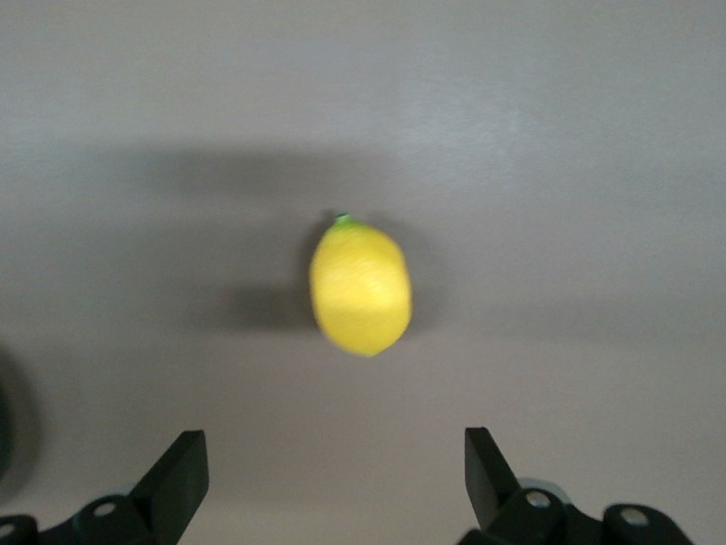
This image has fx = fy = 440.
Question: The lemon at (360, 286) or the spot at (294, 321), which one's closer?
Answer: The lemon at (360, 286)

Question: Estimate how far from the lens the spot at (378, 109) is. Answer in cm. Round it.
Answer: 28 cm

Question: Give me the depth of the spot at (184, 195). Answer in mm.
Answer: 295 mm

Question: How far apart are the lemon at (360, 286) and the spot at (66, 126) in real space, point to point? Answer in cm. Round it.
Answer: 22 cm

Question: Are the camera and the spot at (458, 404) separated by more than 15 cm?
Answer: Yes

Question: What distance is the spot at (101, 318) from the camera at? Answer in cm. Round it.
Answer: 32 cm

